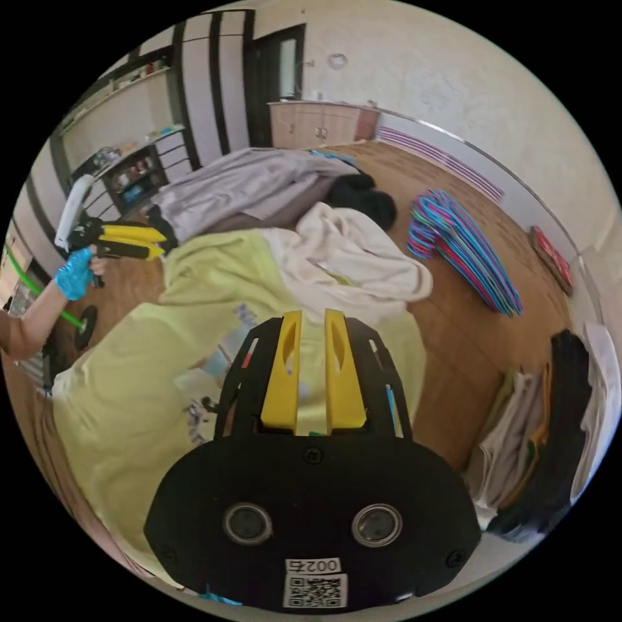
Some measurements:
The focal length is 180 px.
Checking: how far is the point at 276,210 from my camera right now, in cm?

44.0 cm.

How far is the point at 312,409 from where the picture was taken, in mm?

237 mm.

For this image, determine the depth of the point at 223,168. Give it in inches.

22.9 in.

